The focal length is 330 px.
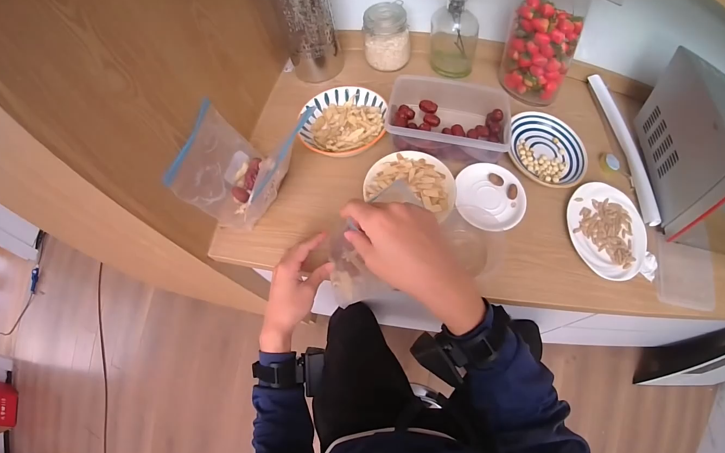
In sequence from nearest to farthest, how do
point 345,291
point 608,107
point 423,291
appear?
point 423,291
point 345,291
point 608,107

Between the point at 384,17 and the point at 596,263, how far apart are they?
0.62 metres

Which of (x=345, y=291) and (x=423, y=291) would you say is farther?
(x=345, y=291)

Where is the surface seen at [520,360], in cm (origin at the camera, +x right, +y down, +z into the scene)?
(16.7, 13.7, 29.9)

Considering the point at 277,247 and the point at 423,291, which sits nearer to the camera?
the point at 423,291

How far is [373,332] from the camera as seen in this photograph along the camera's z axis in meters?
0.78

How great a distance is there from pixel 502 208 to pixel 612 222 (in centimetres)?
22.7

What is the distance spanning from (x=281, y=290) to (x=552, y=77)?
2.132 feet

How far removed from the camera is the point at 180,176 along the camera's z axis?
46.3cm

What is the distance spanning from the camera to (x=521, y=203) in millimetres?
523

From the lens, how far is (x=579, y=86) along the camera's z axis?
2.059 ft

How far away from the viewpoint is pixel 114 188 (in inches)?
13.29

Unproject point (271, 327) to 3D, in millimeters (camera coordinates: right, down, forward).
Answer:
(-120, 134, 417)

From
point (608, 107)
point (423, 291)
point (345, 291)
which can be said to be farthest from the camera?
point (608, 107)

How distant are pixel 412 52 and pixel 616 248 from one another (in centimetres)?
59.5

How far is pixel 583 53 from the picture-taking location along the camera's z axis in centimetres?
66.9

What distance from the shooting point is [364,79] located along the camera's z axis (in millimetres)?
712

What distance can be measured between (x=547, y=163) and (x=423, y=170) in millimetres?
244

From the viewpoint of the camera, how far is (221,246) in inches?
22.54

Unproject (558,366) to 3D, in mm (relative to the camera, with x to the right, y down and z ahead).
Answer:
(776, 536, 1057)

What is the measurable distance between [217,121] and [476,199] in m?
0.47

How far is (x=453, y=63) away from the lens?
673mm
